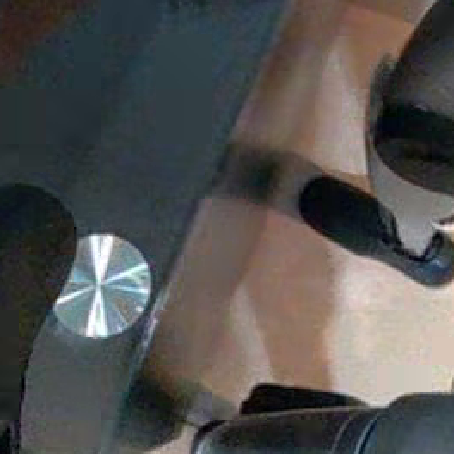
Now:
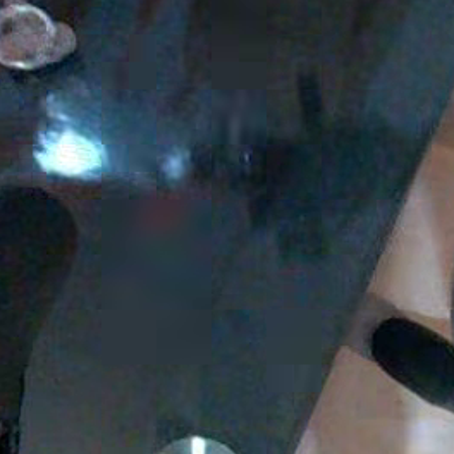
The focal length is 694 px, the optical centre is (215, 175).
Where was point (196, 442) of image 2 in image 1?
[98, 239]
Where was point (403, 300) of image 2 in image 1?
[326, 159]
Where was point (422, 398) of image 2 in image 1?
[348, 249]
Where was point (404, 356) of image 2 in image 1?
[331, 214]
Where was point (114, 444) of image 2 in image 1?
hidden
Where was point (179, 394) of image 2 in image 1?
[80, 202]
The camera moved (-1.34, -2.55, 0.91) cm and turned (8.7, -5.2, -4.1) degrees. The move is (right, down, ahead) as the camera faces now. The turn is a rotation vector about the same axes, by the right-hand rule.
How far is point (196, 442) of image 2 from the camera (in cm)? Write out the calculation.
In image 1: (98, 239)
Lens distortion: small
Corrected for the turn = (98, 239) rotated by (-8.7, 5.2, 4.1) degrees = (152, 340)
Parallax in y = 340 - 442 = -102 px
Pixels from centre = 340 - 175 = 165 px
Depth = (focal length × move down - pixels from centre × move ahead) / parallax = (694 × (-2.55) - 165 × 0.91) / (-102) = (-1769.7 - 150.15) / (-102) = -1919.85 / (-102) = 18.8 cm
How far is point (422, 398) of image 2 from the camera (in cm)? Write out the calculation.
In image 1: (348, 249)
Lens distortion: small
Corrected for the turn = (348, 249) rotated by (-8.7, 5.2, 4.1) degrees = (410, 373)
Parallax in y = 373 - 398 = -25 px
Pixels from centre = 373 - 175 = 198 px
Depth = (focal length × move down - pixels from centre × move ahead) / parallax = (694 × (-2.55) - 198 × 0.91) / (-25) = (-1769.7 - 180.18) / (-25) = -1949.88 / (-25) = 78.0 cm
